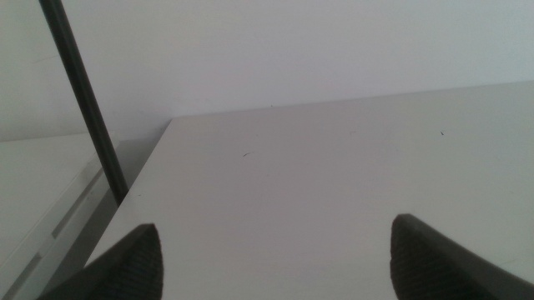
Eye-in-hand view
How far is the dark pole at 83,99 from where the fingertips are? -> Approx. 38.0 cm
